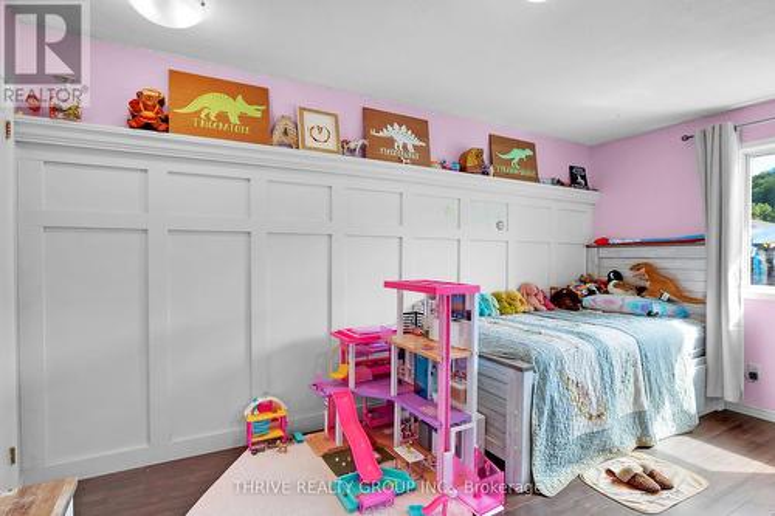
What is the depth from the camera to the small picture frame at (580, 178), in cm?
444.5
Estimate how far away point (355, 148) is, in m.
3.135
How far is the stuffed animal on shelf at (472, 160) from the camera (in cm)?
365.4
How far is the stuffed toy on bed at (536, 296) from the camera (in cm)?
394.7
